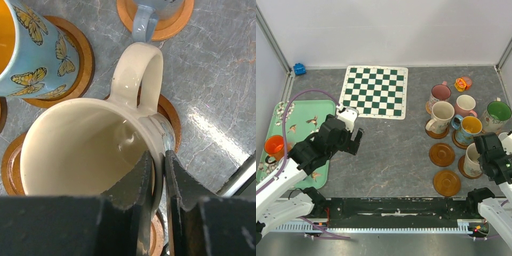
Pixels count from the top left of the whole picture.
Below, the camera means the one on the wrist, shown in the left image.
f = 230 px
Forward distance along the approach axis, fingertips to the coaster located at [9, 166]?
6 centimetres

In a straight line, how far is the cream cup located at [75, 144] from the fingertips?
7 centimetres

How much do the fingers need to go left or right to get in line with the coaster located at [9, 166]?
Left by 19 centimetres

